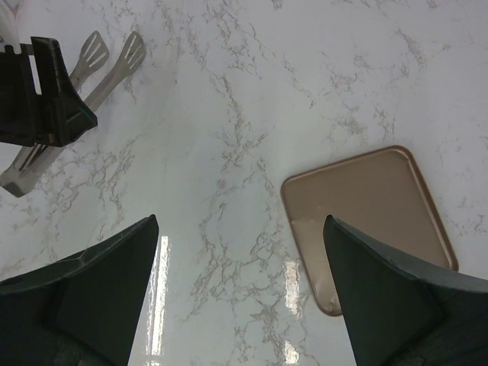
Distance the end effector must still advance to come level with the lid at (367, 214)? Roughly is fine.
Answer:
about 14cm
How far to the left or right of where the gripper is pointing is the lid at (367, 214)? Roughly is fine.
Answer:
17cm right
